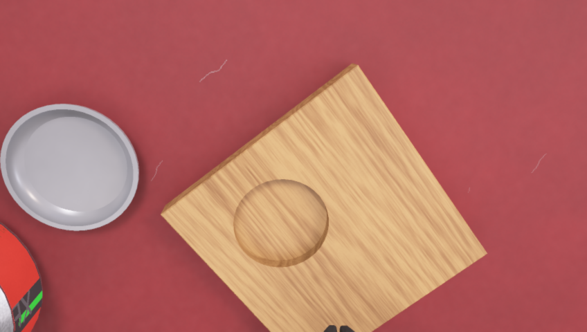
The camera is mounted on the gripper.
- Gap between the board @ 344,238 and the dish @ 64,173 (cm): 1.4
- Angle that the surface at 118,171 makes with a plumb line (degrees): 90
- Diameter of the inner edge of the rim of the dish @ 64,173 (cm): 5.2
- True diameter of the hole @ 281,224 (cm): 4.3
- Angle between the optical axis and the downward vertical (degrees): 17
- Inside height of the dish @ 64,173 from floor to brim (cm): 0.6
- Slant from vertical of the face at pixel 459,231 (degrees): 90
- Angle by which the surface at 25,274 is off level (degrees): 90
